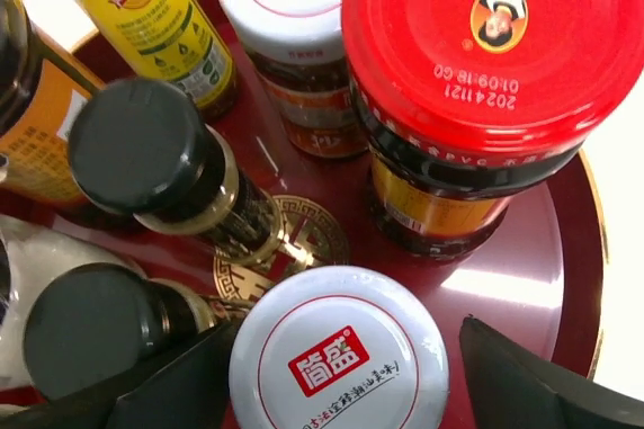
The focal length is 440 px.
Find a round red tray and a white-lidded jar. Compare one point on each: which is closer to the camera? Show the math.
Round red tray: pixel (546, 259), depth ~ 21.7 cm
White-lidded jar: pixel (338, 376), depth ~ 11.9 cm
Compare the depths: 11.9 < 21.7
Closer: white-lidded jar
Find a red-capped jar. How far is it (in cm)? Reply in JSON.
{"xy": [497, 68], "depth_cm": 9.0}
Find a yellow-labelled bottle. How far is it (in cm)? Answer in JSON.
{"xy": [169, 39], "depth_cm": 17.8}
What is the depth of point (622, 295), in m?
0.217
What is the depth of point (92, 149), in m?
0.124
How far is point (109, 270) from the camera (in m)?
0.119
